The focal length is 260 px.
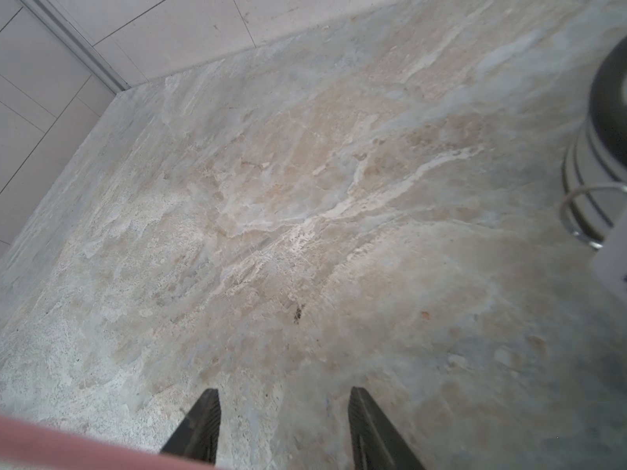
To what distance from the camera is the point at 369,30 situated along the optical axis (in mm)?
258

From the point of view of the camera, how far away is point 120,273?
0.240m

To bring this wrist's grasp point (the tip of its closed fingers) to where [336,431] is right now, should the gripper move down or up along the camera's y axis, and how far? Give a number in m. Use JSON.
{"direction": "down", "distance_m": 0.028}

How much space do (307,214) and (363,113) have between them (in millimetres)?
87

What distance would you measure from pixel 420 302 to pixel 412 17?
22.8cm

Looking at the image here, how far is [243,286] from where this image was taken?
0.580 feet

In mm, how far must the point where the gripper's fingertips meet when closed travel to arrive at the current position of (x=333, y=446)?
47

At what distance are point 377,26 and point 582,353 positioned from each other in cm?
26.3

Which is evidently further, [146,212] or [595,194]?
[146,212]

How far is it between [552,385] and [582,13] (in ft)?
0.637

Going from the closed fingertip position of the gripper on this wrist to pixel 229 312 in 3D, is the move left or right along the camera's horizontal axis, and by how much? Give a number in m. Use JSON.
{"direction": "left", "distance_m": 0.045}

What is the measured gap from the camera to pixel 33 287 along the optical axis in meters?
0.305

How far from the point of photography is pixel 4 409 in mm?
216

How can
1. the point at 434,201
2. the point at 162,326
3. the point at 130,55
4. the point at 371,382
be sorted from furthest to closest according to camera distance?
the point at 130,55
the point at 162,326
the point at 434,201
the point at 371,382

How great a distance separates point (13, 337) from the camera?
269mm

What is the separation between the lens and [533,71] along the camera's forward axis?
172 mm

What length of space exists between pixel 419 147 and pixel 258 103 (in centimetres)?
17.9

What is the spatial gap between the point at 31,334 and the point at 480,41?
0.487 m

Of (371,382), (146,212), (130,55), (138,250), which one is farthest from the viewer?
(130,55)

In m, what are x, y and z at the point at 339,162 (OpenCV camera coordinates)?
(0.017, -0.048, 0.197)

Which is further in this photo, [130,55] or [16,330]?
[130,55]

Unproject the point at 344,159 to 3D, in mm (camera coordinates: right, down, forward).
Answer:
(21, -49, 196)

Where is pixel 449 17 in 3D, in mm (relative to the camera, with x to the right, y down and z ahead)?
(99, -152, 223)

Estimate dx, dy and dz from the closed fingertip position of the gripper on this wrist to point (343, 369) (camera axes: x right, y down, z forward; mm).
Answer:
(27, 6, 40)

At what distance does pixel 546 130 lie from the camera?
0.500 feet

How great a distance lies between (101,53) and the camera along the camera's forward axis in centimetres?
51.9
